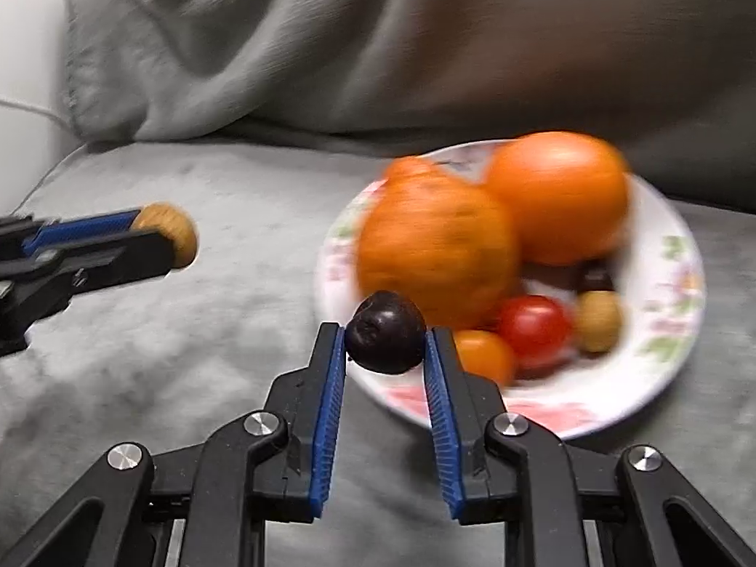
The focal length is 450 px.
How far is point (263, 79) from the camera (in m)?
0.309
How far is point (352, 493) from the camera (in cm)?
15.6
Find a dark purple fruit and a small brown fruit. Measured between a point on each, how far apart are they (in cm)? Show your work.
Dark purple fruit: pixel (385, 332), depth: about 11.6 cm
Small brown fruit: pixel (597, 320), depth: about 16.6 cm
Offset in the image plane: about 8.9 cm
Depth offset = 16.6 - 11.6 = 5.0 cm
Total distance = sqrt(offset in the image plane^2 + depth offset^2) = sqrt(8.9^2 + 5.0^2) = 10.2 cm
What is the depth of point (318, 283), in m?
0.245
